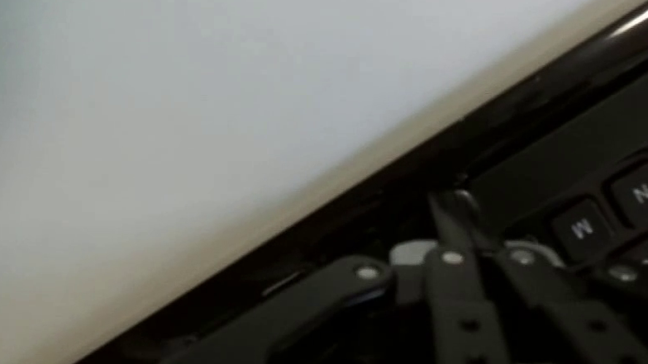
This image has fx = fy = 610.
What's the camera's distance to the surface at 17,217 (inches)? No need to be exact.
7in
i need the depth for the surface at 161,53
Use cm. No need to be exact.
18cm
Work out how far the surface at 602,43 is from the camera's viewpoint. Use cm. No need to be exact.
16cm
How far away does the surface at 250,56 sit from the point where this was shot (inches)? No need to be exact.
7in
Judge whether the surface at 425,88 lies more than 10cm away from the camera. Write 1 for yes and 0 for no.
1
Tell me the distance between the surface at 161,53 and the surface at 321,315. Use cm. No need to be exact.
10cm
